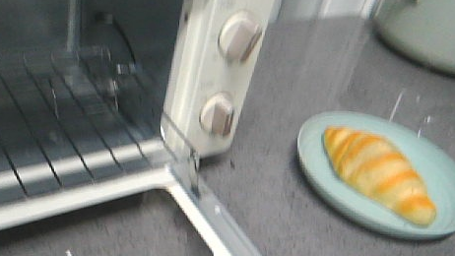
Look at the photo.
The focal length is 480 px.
| width across the bread | 2.5 inches |
| the bread max extent | 5.4 inches |
| depth to the pale green plate | 22.2 inches |
